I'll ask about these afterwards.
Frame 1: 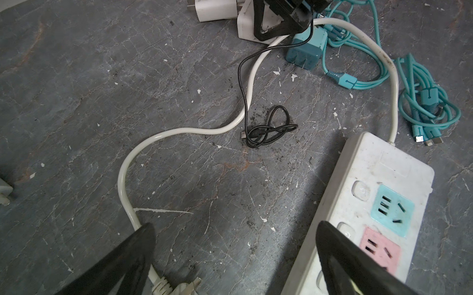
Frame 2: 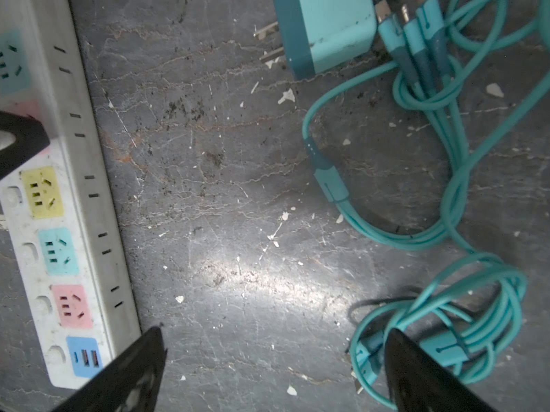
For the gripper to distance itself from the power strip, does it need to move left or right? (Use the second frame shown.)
Right.
